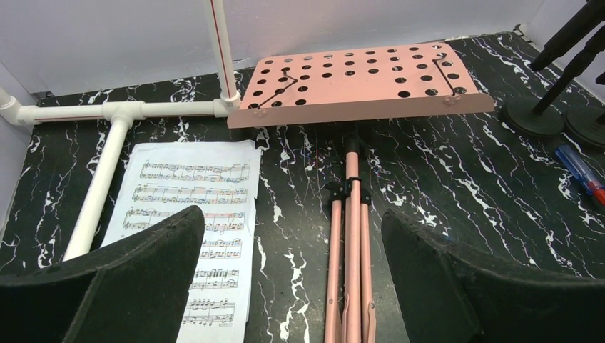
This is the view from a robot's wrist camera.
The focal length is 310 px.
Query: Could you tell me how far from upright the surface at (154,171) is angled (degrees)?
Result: 89°
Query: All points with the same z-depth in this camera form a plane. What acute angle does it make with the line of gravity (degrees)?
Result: 54°
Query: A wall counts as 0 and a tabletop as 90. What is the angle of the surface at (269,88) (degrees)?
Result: 74°
